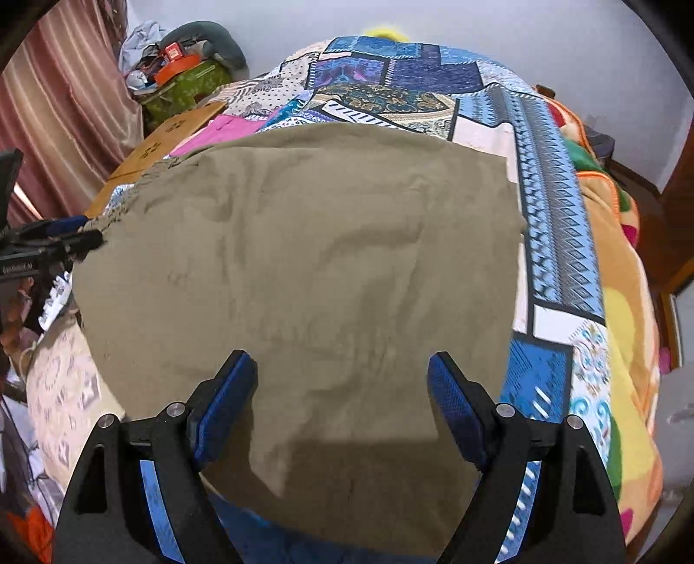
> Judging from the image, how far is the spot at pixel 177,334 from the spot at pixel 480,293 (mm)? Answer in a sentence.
Going straight from the spot at pixel 177,334 to the spot at pixel 480,293 covers 182mm.
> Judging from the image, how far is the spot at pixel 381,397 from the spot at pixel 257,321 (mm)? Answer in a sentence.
Going straight from the spot at pixel 381,397 to the spot at pixel 257,321 covers 72mm.
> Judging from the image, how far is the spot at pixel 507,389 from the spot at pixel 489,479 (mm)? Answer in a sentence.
Going straight from the spot at pixel 507,389 to the spot at pixel 489,479 covers 114mm.
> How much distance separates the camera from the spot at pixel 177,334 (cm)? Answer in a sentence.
The range from the camera to the spot at pixel 177,334 is 12.5cm.
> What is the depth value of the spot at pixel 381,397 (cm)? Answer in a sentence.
Looking through the camera, the spot at pixel 381,397 is about 11.8cm away.
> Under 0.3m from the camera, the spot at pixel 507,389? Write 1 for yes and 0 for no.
1
